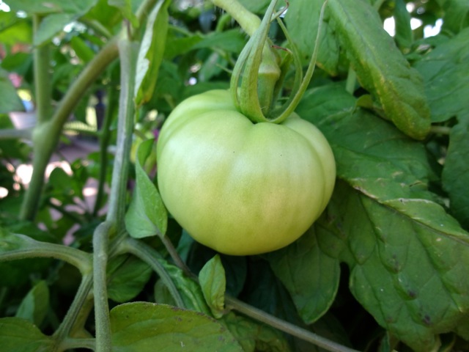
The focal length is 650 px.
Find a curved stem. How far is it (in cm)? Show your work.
Pixel: (152, 262)
Edges: (127, 237), (185, 306)
Span in the image = √((185 − 127)² + (306 − 237)²) = 90 px
Actual span ≈ 3.8 cm
Distance from the camera = focal length × actual span ÷ span in the image = 650 × 3.8 ÷ 90 = 27.4 cm
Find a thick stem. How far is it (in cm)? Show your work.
Pixel: (124, 133)
Edges: (116, 225), (131, 42)
Span in the image = √((131 − 116)² + (225 − 42)²) = 184 px
Actual span ≈ 8.6 cm
Distance from the camera = focal length × actual span ÷ span in the image = 650 × 8.6 ÷ 184 = 30.4 cm
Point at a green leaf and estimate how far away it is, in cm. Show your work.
Pixel: (368, 147)
Edges: (306, 94), (432, 198)
Span in the image = √((432 − 306)² + (198 − 94)²) = 163 px
Actual span ≈ 7.2 cm
Distance from the camera = focal length × actual span ÷ span in the image = 650 × 7.2 ÷ 163 = 28.7 cm
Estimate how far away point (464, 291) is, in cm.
25.2
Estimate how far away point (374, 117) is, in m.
0.295
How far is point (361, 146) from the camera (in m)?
0.289
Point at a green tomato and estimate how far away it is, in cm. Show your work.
Pixel: (242, 175)
Edges: (157, 144), (325, 204)
Span in the image = √((325 − 157)² + (204 − 144)²) = 178 px
Actual span ≈ 6.8 cm
Distance from the camera = focal length × actual span ÷ span in the image = 650 × 6.8 ÷ 178 = 24.8 cm
